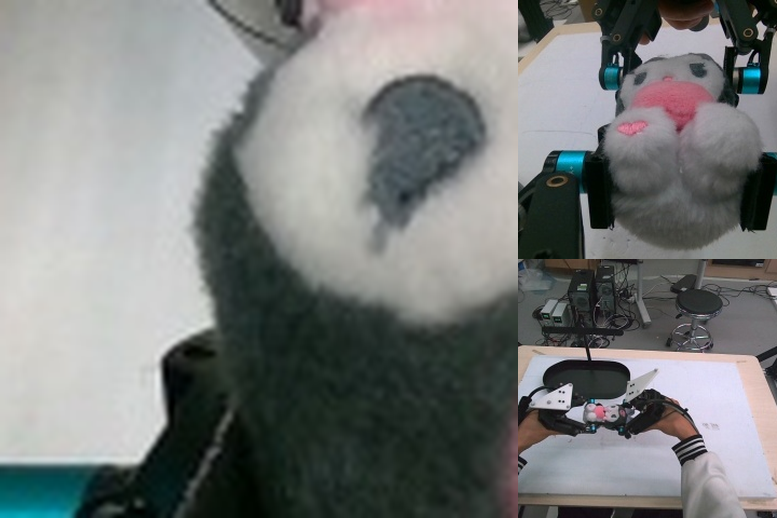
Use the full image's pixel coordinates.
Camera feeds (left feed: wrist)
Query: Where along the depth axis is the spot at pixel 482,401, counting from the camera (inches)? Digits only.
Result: 2.3
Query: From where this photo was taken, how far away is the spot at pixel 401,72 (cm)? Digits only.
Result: 6.6
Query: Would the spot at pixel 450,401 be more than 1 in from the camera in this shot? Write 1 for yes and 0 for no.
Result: 1
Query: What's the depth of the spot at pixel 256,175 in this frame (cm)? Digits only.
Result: 6.7
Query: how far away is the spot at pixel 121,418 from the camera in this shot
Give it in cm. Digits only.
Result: 26.8
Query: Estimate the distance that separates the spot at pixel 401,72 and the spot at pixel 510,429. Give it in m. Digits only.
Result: 0.021
